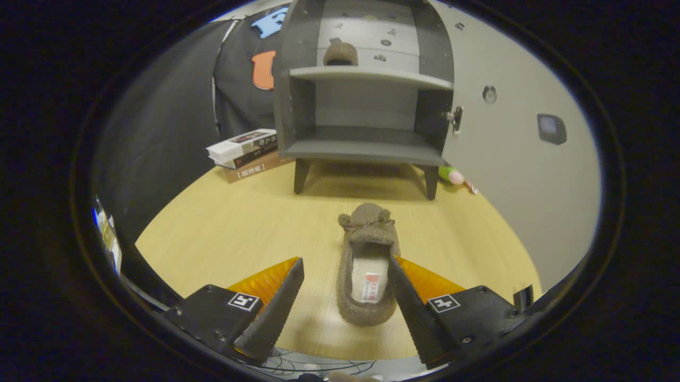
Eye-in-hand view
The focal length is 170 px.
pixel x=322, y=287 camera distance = 0.204 meters
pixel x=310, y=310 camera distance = 0.167 meters
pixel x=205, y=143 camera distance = 0.687 meters
